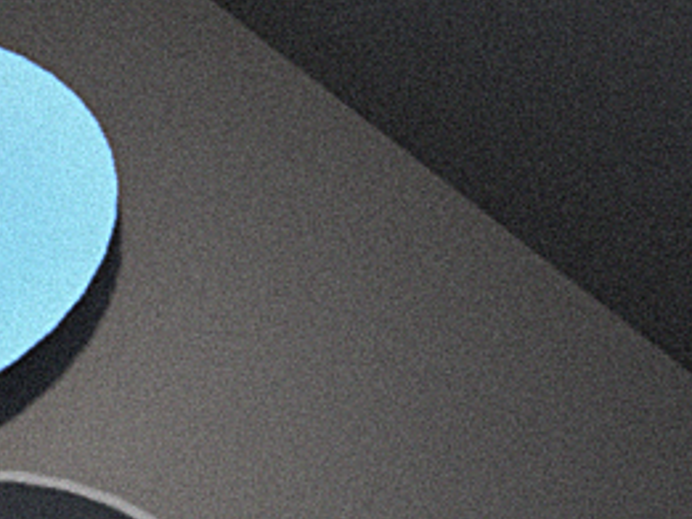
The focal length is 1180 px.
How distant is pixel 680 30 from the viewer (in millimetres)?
377

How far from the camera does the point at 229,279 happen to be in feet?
1.460

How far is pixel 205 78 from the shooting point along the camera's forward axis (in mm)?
523

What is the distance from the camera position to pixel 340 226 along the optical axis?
0.471 m

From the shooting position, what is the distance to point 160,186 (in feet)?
1.552

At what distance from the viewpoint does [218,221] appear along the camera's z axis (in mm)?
465

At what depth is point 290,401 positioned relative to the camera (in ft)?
1.353

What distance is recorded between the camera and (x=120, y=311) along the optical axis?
1.403 ft
